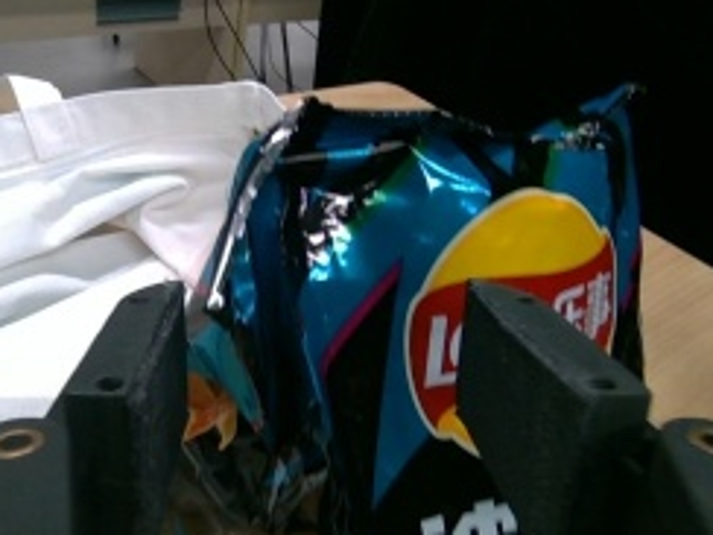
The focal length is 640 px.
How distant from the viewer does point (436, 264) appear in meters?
0.131

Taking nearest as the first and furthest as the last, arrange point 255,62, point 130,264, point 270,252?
point 270,252, point 130,264, point 255,62

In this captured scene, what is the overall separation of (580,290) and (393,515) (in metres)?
0.063

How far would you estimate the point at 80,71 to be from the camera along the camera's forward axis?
1985 mm

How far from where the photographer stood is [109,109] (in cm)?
34.3

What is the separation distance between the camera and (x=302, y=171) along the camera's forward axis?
12.3 centimetres

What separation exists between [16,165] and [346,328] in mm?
287

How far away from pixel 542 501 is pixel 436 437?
0.158 feet

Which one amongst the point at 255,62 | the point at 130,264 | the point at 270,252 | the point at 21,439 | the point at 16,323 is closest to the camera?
the point at 21,439

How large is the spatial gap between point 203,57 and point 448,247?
1762mm

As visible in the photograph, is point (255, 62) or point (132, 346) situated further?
point (255, 62)

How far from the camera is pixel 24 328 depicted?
0.303 m

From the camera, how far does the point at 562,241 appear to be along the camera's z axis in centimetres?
14.4

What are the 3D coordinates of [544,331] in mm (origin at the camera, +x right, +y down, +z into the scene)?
(25, 9, 89)

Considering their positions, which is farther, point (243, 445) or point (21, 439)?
point (243, 445)

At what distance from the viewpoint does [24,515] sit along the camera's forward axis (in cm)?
5.2

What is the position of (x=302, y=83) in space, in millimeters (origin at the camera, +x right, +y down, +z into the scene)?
(-169, -556, 1942)

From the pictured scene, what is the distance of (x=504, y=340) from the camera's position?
9.2cm

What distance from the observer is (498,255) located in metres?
0.131

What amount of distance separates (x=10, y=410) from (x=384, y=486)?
0.097 m

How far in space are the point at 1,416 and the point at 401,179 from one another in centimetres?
11.5

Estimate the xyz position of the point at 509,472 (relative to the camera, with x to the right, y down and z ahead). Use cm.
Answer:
(2.1, 2.8, 9.0)
